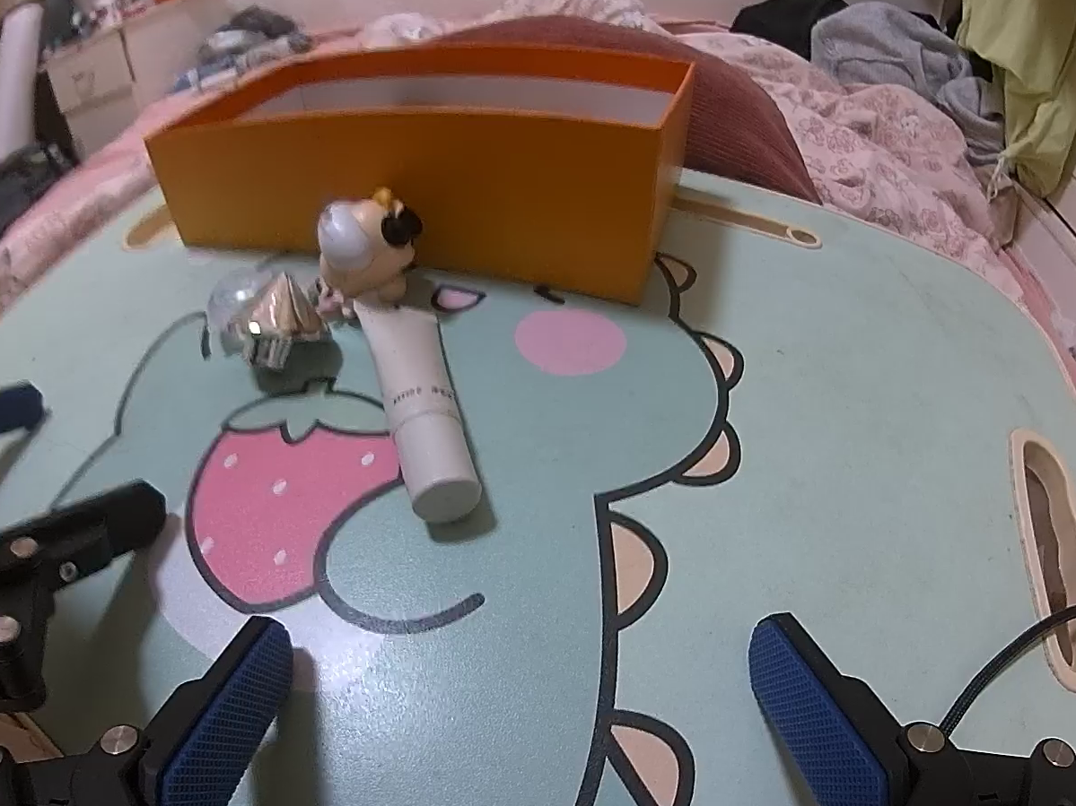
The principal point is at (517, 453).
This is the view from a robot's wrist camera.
Operator: What is the 3D position of the white tube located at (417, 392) relative to the camera, given as x, y, z in mm with axes x right, y down, z forward?
Robot: (-26, -18, 139)
